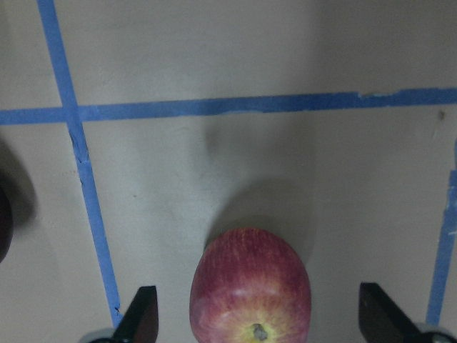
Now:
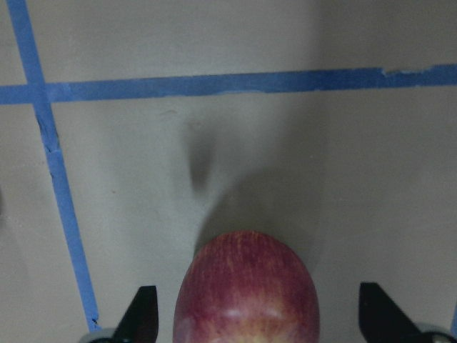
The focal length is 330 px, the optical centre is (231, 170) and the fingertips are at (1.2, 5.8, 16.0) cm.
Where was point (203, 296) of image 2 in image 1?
[215, 279]
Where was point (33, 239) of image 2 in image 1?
[64, 237]
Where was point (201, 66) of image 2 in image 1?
[208, 91]
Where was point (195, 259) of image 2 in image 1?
[206, 251]
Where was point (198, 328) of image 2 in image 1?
[211, 304]
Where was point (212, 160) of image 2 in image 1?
[218, 168]
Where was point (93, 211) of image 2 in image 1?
[117, 213]
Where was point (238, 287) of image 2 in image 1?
[243, 271]
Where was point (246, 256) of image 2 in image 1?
[249, 248]
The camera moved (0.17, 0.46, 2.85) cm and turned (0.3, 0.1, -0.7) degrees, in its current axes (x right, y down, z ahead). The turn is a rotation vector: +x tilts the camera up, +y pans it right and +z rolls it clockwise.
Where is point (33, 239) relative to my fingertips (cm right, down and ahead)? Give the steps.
In image 1: (64, 237)
Lens distortion: small
With the camera's turn undone = (64, 237) rotated by (-0.3, -0.1, 0.7) degrees = (62, 237)
Shift in x = 62 − 33 = 29 px
Pixels from centre = 62 − 231 = -169 px
Depth = (focal length × move right − pixels from centre × move ahead) / shift = (330 × 0.17 − (-169) × 2.85) / 29 = (56.1 − (-481.65)) / 29 = 537.75 / 29 = 18.5 cm
Right of the camera = (x − centre x) × depth / focal length = (33 − 231) × 18.5 / 330 = -11.1 cm
Down from the camera = (y − centre y) × depth / focal length = (239 − 170) × 18.5 / 330 = 3.9 cm
From the fingertips = (right, down, depth) − fingertips = (-11.1, 3.9, 18.5) − (1.2, 5.8, 16.0) = (-12.3, -1.9, 2.5) cm
Would the fingertips close on that exact spot? no
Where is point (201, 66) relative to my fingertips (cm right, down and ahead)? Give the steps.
In image 1: (208, 91)
Lens distortion: small
With the camera's turn undone = (208, 91) rotated by (-0.3, -0.1, 0.7) degrees = (208, 93)
Shift in y = 93 − 66 = 27 px
Pixels from centre = 93 − 170 = -77 px
Depth = (focal length × move down − pixels from centre × move ahead) / shift = (330 × 0.46 − (-77) × 2.85) / 27 = (151.8 − (-219.45)) / 27 = 371.25 / 27 = 13.8 cm
Right of the camera = (x − centre x) × depth / focal length = (201 − 231) × 13.8 / 330 = -1.3 cm
Down from the camera = (y − centre y) × depth / focal length = (66 − 170) × 13.8 / 330 = -4.3 cm
From the fingertips = (right, down, depth) − fingertips = (-1.3, -4.3, 13.8) − (1.2, 5.8, 16.0) = (-2.5, -10.1, -2.2) cm
Would the fingertips close on that exact spot? no
